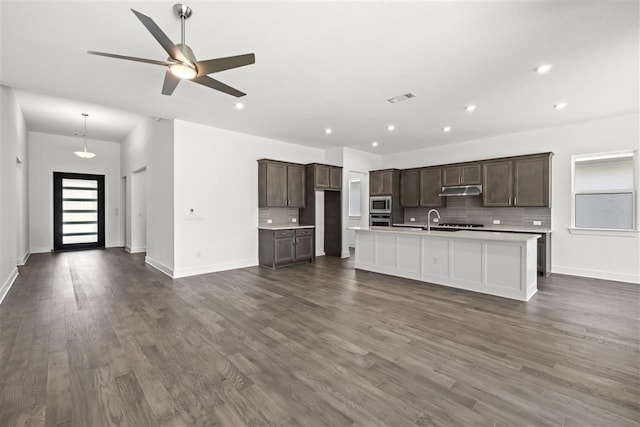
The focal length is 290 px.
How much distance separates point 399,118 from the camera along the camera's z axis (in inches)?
204

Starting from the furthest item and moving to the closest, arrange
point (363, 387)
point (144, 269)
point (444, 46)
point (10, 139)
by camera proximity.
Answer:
1. point (144, 269)
2. point (10, 139)
3. point (444, 46)
4. point (363, 387)

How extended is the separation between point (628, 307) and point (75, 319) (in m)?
6.77

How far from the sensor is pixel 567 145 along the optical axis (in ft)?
18.4

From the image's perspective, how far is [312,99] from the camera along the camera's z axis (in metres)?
4.26

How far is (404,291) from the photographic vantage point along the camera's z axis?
4.39 meters

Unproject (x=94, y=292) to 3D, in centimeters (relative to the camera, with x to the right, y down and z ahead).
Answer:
(-339, 119, 434)

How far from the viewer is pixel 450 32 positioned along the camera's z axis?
2.62m

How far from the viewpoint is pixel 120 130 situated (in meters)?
7.61

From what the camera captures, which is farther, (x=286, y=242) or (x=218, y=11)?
(x=286, y=242)

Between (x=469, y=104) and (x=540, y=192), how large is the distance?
2.67m

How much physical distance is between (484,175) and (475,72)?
3.56 meters

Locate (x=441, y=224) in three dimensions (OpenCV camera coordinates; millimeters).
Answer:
(3027, 274, 7191)

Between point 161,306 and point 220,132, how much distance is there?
3580mm

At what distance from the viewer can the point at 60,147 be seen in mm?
8234

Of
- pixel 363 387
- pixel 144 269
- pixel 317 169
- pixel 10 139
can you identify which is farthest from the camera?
pixel 317 169

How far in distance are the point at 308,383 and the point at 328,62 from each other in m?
3.09

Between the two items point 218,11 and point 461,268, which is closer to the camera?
point 218,11

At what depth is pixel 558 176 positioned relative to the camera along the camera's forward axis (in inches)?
225

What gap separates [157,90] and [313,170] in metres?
3.73

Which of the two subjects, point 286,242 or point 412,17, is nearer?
point 412,17

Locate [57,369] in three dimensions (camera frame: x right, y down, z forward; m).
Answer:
(-2.08, 1.24, 2.29)

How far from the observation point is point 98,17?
2.40 m
